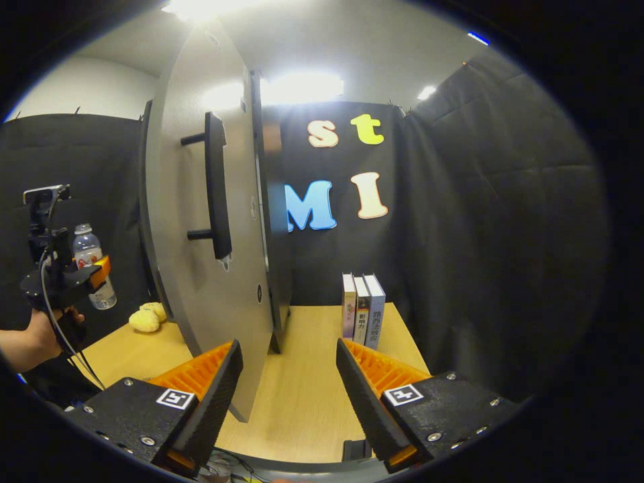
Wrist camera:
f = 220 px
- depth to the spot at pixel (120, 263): 70cm.
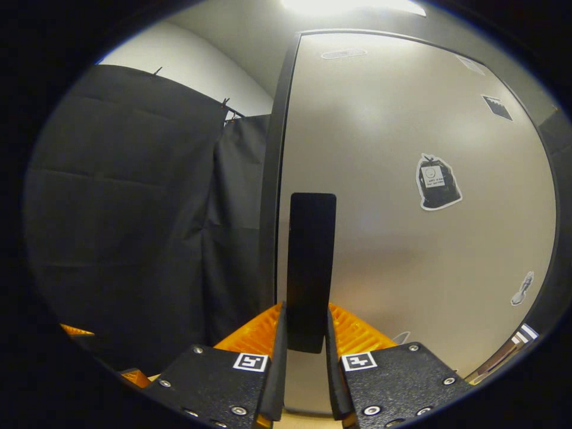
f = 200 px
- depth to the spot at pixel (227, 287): 74cm.
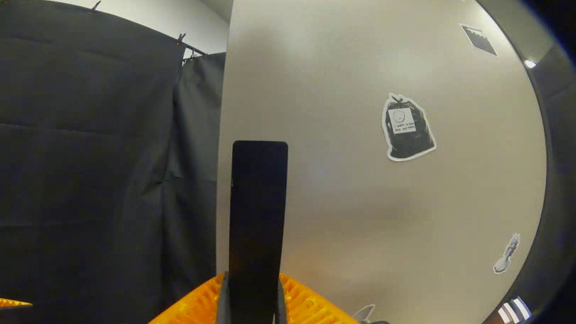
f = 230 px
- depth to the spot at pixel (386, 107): 16cm.
